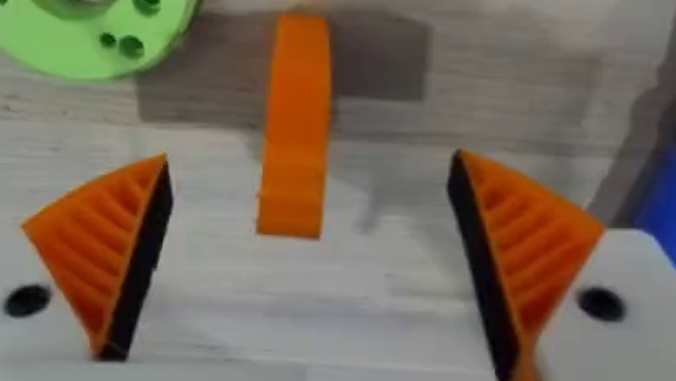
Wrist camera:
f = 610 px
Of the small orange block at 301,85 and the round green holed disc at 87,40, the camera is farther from the round green holed disc.
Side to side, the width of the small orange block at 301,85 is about 1.9 centimetres.
